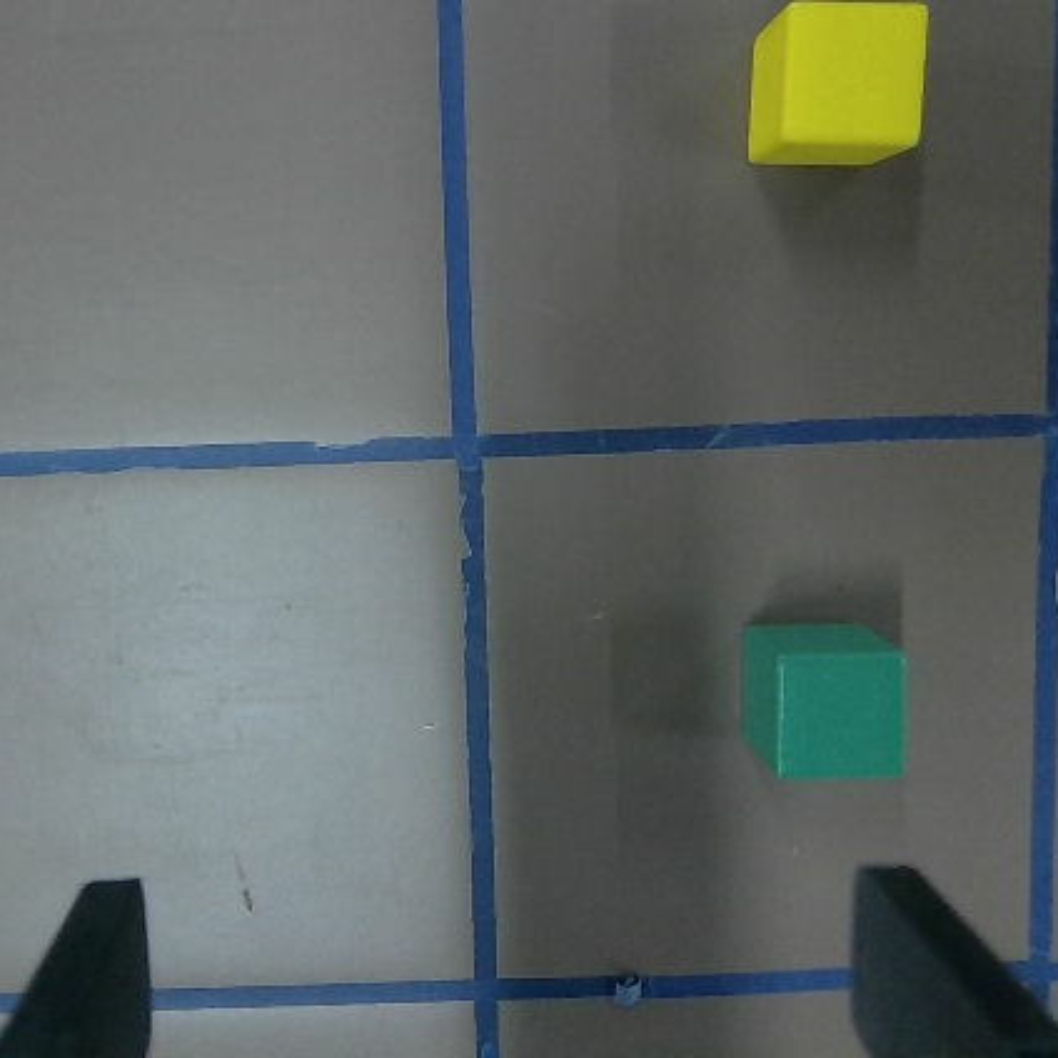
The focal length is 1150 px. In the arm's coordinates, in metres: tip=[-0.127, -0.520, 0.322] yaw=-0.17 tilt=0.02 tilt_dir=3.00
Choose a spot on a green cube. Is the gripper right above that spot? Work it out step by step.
Green cube: at (824, 684)
Spot straight below the gripper: (448, 537)
Gap right in the image ≈ 0.143 m
Gap up in the image ≈ -0.052 m
Image right, in the arm's axes = (cos(yaw), sin(yaw)) = (cos(-0.17), sin(-0.17)) = (0.986, -0.169)
Image up, in the arm's axes = (-sin(yaw), cos(yaw)) = (0.169, 0.986)
Move = gap right × image right + gap up × image up = 0.143 × (0.986, -0.169) + (-0.052) × (0.169, 0.986) = (0.132, -0.075) m
New position = tip + move = (-0.127, -0.520) + (0.132, -0.075) = (0.005, -0.595) m
Distance to move = √(0.132² + (-0.075)²) = 0.152 m
Lined up (within 0.02 m)? 0.152 ≥ 0.02, so no
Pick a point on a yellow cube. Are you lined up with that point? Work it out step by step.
Yellow cube: at (839, 66)
Spot straight below the gripper: (448, 537)
Gap right in the image ≈ 0.141 m
Gap up in the image ≈ 0.177 m
Image right, in the arm's axes = (cos(yaw), sin(yaw)) = (cos(-0.17), sin(-0.17)) = (0.986, -0.169)
Image up, in the arm's axes = (-sin(yaw), cos(yaw)) = (0.169, 0.986)
Move = gap right × image right + gap up × image up = 0.141 × (0.986, -0.169) + 0.177 × (0.169, 0.986) = (0.169, 0.151) m
New position = tip + move = (-0.127, -0.520) + (0.169, 0.151) = (0.042, -0.369) m
Distance to move = √(0.169² + 0.151²) = 0.227 m
Lined up (within 0.02 m)? 0.227 ≥ 0.02, so no
